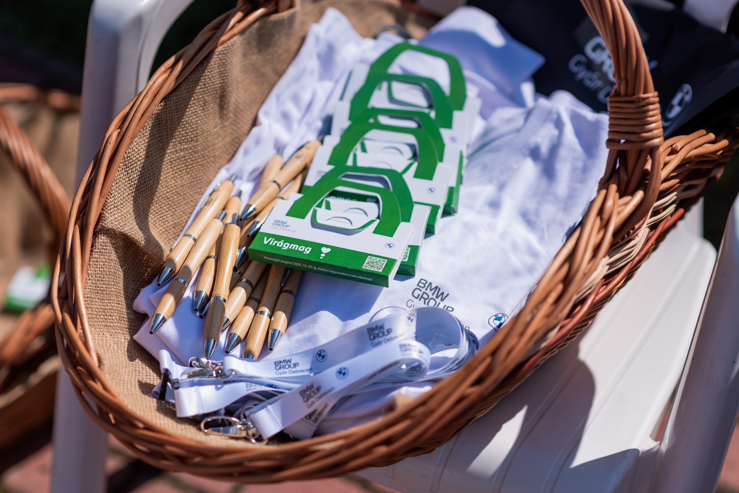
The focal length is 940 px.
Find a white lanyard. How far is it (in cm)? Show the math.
Pixel: (301, 371)
Edge pixels: (175, 402), (474, 338)
Span in the image = √((474 - 175)² + (402 - 338)²) = 306 px
Real span ≈ 22.2 cm
Depth = focal length · real span / span in the image = 940 · 22.2 / 306 = 68.2 cm
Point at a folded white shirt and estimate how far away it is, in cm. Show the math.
Pixel: (466, 244)
Edge pixels: (156, 355), (581, 103)
Span in the image = √((581 - 156)² + (355 - 103)²) = 494 px
Real span ≈ 43.1 cm
Depth = focal length · real span / span in the image = 940 · 43.1 / 494 = 82.0 cm
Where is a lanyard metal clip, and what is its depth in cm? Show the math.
Pixel: (231, 428)
Edge pixels: (200, 421), (266, 440)
Span in the image = √((266 - 200)² + (440 - 421)²) = 69 px
Real span ≈ 4.9 cm
Depth = focal length · real span / span in the image = 940 · 4.9 / 69 = 66.8 cm
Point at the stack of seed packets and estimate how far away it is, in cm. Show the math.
Pixel: (380, 171)
Edge pixels: (313, 270), (453, 57)
Span in the image = √((453 - 313)² + (270 - 57)²) = 255 px
Real span ≈ 21.7 cm
Depth = focal length · real span / span in the image = 940 · 21.7 / 255 = 80.0 cm
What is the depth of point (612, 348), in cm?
81.6
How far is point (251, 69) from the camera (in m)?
0.87
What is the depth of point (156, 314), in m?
0.70
